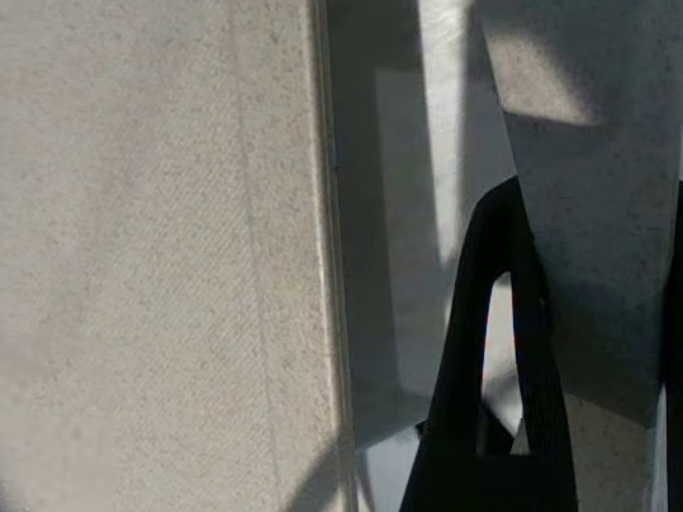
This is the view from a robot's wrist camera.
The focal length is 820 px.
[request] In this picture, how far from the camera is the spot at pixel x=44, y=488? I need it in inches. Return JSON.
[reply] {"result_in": 8}
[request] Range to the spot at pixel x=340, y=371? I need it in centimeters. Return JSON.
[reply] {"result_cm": 17}
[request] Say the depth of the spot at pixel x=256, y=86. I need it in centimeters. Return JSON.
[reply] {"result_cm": 16}
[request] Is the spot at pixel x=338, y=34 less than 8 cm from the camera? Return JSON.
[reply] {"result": false}
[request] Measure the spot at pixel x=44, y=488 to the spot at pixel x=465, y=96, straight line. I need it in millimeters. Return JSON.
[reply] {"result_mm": 139}
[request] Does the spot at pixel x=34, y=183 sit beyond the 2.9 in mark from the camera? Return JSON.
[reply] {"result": true}
